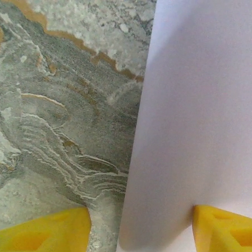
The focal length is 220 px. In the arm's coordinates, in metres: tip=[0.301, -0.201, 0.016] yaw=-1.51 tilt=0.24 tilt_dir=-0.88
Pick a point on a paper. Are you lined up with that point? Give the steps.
Paper: pixel (223, 112)
Spot straight below the gripper: (138, 217)
Gap right in the image ≈ 0.033 m
Gap up in the image ≈ 0.044 m
Image right, in the arm's axes = (cos(yaw), sin(yaw)) = (cos(-1.51), sin(-1.51)) = (0.061, -0.998)
Image up, in the arm's axes = (-sin(yaw), cos(yaw)) = (0.998, 0.061)
Move = gap right × image right + gap up × image up = 0.033 × (0.061, -0.998) + 0.044 × (0.998, 0.061) = (0.046, -0.030) m
Target = tip + move = (0.301, -0.201) + (0.046, -0.030) = (0.347, -0.231) m
Distance to move = √(0.046² + (-0.030)²) = 0.055 m
Lined up (within 0.02 m)? 0.055 ≥ 0.02, so no
